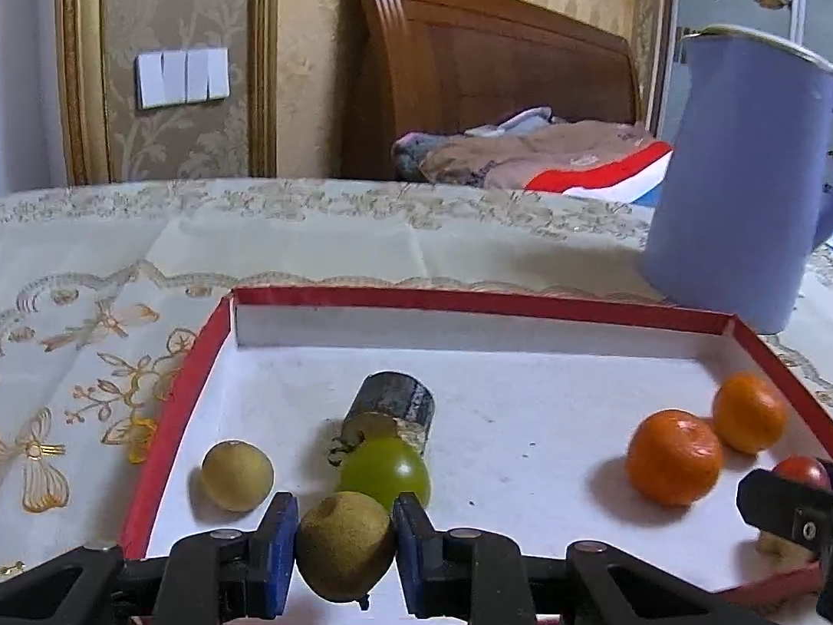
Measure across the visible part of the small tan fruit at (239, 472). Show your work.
Actual span: about 2.7 cm
Opposite edges: (211, 501), (261, 451)
Span in the image = sqrt((261 - 211)^2 + (501 - 451)^2) = 71 px
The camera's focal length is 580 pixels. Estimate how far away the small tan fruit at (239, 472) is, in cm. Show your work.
Depth = focal length * actual span / span in the image = 580 * 2.7 / 71 = 22.1 cm
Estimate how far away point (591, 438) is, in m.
0.259
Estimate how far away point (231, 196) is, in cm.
55.4
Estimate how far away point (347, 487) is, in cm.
20.1
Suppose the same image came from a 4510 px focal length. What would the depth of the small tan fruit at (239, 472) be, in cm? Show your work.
Depth = focal length * actual span / span in the image = 4510 * 2.7 / 71 = 171.5 cm
